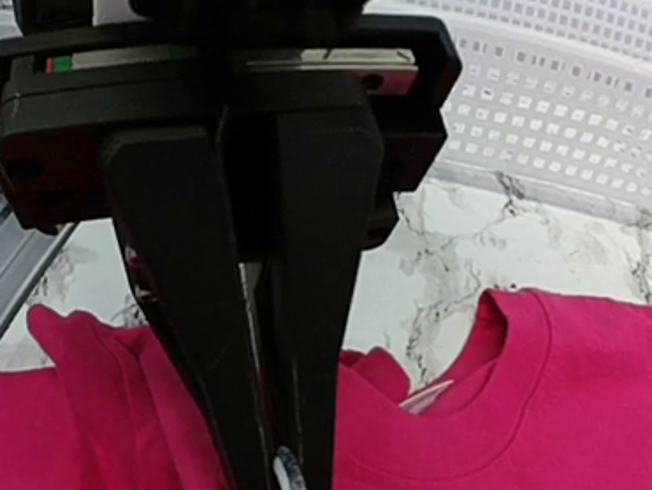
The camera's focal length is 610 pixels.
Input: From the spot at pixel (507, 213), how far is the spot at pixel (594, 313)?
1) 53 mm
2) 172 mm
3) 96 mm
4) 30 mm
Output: 3
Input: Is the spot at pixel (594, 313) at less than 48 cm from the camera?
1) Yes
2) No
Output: 1
